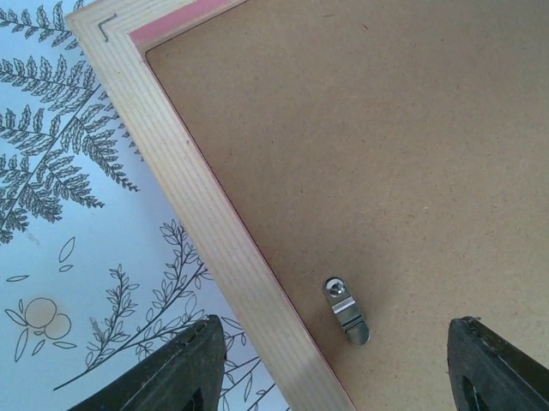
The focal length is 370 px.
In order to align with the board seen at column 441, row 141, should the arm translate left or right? Right
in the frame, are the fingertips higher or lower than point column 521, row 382 Higher
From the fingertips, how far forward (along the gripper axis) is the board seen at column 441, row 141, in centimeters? Approx. 6.4 cm
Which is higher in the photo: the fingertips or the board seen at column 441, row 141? The board seen at column 441, row 141
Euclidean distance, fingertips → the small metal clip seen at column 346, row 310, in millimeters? Approx. 26 mm
